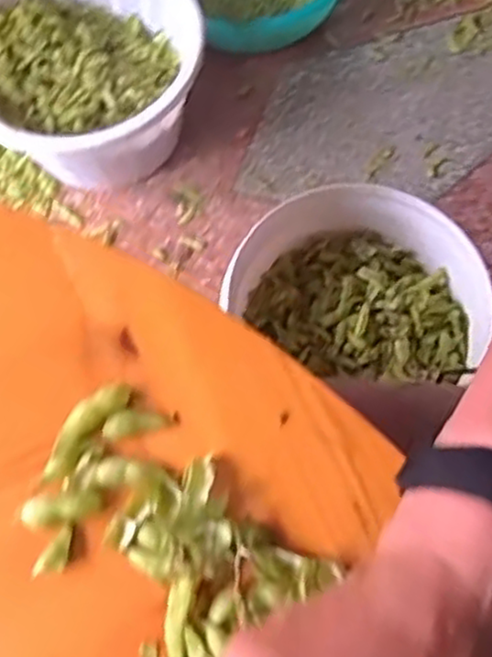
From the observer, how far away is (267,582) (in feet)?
1.075

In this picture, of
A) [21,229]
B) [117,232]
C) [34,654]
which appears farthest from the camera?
[117,232]

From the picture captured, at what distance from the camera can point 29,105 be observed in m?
1.131

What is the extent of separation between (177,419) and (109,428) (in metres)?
0.034

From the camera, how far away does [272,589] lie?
1.064 feet

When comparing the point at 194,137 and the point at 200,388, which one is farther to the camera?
the point at 194,137

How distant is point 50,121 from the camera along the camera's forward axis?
3.719 feet

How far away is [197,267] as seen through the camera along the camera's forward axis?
1231 mm

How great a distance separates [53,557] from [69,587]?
0.017m

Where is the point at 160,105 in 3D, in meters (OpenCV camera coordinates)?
(-0.139, -0.365, 1.143)

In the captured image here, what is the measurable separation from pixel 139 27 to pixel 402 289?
72.8 centimetres

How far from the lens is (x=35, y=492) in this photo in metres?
0.349

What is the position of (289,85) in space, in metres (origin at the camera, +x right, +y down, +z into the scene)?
(0.083, -0.467, 1.341)

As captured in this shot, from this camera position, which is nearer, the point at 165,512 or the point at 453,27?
the point at 165,512

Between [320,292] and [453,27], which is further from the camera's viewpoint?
[453,27]

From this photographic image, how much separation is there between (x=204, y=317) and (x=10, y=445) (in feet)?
0.387

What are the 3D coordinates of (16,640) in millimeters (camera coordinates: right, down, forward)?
(-105, 142, 337)

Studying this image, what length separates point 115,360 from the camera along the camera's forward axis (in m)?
0.377

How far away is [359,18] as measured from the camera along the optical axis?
1.413 metres

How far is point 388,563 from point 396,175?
1.099m

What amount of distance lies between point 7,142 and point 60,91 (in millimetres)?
136

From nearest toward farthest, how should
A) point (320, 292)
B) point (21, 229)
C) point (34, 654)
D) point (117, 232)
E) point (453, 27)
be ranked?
point (34, 654) < point (21, 229) < point (320, 292) < point (117, 232) < point (453, 27)

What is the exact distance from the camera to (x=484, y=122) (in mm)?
1311
